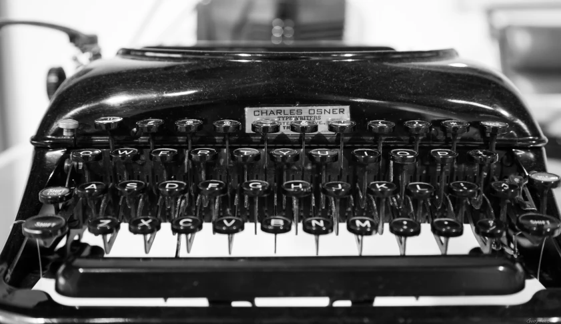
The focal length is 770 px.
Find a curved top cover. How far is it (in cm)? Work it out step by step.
Location: (284, 87)
Edges: (56, 95), (516, 91)
Size in the image = sqrt((516 - 56)^2 + (95 - 91)^2) = 460 px
Actual size ≈ 23.7 cm
Depth = focal length * actual size / size in the image = 770 * 23.7 / 460 = 39.7 cm
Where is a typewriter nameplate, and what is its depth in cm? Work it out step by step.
Location: (296, 115)
Edges: (245, 117), (349, 113)
Size in the image = sqrt((349 - 245)^2 + (117 - 113)^2) = 104 px
Actual size ≈ 5.3 cm
Depth = focal length * actual size / size in the image = 770 * 5.3 / 104 = 39.2 cm
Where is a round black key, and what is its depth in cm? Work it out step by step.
Location: (44, 227)
Edges: (21, 228), (67, 226)
Size in the image = sqrt((67 - 21)^2 + (228 - 226)^2) = 46 px
Actual size ≈ 2.0 cm
Depth = focal length * actual size / size in the image = 770 * 2.0 / 46 = 33.5 cm
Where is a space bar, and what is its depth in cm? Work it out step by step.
Location: (289, 278)
Edges: (56, 282), (523, 275)
Size in the image = sqrt((523 - 56)^2 + (282 - 275)^2) = 467 px
Actual size ≈ 20.6 cm
Depth = focal length * actual size / size in the image = 770 * 20.6 / 467 = 34.0 cm
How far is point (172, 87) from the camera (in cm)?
39.7
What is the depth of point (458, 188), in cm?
36.0
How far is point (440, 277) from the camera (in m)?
0.341
